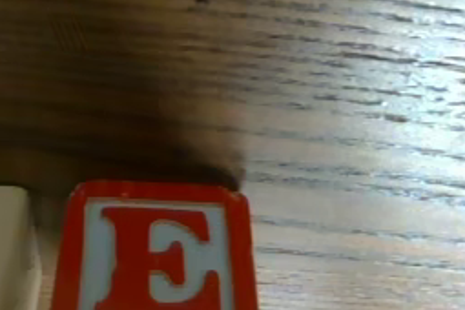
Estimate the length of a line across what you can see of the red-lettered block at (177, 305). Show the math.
Physical span ~ 2.9 cm
Opposite edges: (54, 299), (256, 309)
Span in the image = sqrt((256 - 54)**2 + (309 - 299)**2) = 202 px
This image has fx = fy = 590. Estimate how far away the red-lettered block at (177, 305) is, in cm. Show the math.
Depth = focal length * physical span / span in the image = 590 * 2.9 / 202 = 8.5 cm
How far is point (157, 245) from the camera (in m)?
0.091
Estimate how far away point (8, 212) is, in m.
0.098
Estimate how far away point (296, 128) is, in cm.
9.1
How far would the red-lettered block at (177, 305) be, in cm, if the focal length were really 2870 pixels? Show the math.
Depth = focal length * physical span / span in the image = 2870 * 2.9 / 202 = 41.2 cm
